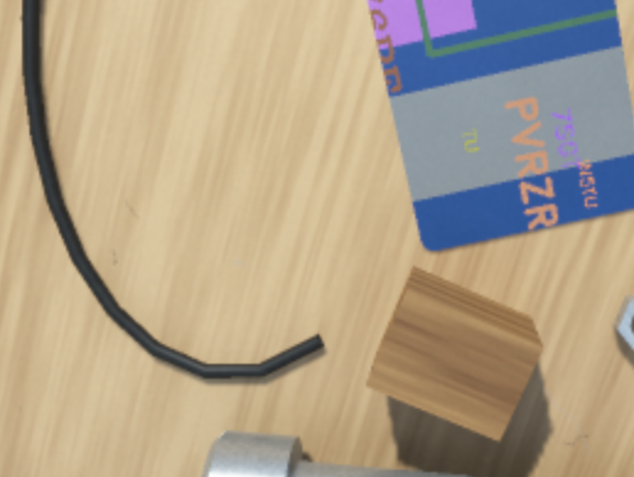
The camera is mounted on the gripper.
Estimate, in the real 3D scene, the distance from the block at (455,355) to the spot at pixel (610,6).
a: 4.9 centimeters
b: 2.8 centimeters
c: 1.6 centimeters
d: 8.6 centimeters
d: 8.6 centimeters

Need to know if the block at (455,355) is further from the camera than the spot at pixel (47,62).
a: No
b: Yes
a: No

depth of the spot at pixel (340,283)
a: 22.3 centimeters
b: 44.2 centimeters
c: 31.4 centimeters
a: 22.3 centimeters

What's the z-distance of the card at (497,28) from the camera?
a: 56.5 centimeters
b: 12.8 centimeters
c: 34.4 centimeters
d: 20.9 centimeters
d: 20.9 centimeters

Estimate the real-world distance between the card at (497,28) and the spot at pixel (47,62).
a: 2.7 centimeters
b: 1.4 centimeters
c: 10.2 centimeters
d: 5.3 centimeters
c: 10.2 centimeters

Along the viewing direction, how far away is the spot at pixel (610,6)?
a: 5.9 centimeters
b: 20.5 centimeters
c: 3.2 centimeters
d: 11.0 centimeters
b: 20.5 centimeters

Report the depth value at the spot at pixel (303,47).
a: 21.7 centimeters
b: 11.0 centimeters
a: 21.7 centimeters

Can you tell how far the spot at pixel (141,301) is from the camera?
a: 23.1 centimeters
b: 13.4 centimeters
a: 23.1 centimeters

